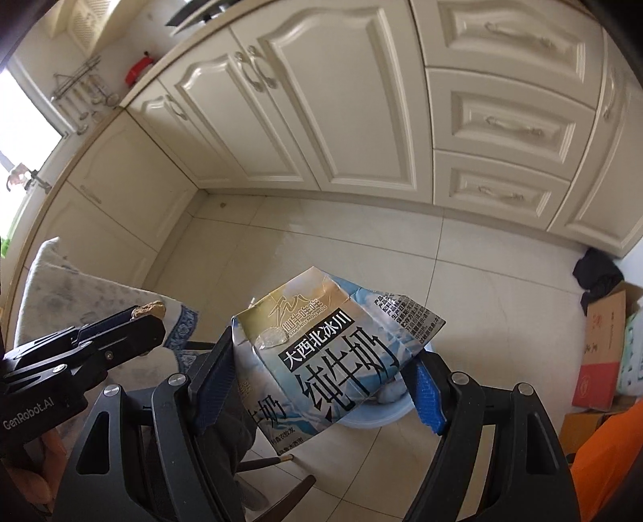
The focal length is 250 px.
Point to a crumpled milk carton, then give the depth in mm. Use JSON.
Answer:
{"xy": [334, 345], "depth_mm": 88}

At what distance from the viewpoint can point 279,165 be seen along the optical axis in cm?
80.0

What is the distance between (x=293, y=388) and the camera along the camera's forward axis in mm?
78

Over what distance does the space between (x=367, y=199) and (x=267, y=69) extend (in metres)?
0.529

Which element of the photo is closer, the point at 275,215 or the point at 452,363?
the point at 452,363

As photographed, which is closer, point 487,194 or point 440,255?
point 487,194

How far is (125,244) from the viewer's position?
0.914 m

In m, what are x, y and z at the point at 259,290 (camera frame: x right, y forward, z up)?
(-0.195, 0.838, -0.093)

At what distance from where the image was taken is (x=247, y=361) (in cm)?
8.7

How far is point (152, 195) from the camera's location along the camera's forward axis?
975 millimetres

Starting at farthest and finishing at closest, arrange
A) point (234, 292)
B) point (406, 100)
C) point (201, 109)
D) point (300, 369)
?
point (234, 292) > point (201, 109) > point (406, 100) > point (300, 369)

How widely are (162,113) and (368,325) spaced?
1.035 meters

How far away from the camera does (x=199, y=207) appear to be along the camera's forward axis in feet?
3.992

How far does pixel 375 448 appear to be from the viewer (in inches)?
19.46

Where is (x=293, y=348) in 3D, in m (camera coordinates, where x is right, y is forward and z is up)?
(-0.008, 0.088, -0.031)

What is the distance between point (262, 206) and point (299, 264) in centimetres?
35.8

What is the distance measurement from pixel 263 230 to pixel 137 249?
0.665 metres

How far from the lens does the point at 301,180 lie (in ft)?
2.738
